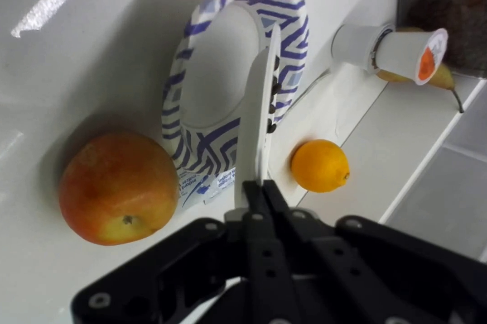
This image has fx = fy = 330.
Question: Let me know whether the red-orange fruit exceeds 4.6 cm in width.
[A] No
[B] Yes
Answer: B

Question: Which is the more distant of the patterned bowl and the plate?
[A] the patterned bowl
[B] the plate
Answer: A

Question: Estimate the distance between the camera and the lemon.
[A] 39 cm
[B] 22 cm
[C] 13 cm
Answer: A

